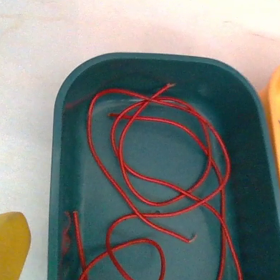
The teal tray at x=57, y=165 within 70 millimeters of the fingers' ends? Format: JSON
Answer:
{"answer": false}
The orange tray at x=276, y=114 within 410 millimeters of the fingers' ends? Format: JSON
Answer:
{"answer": true}
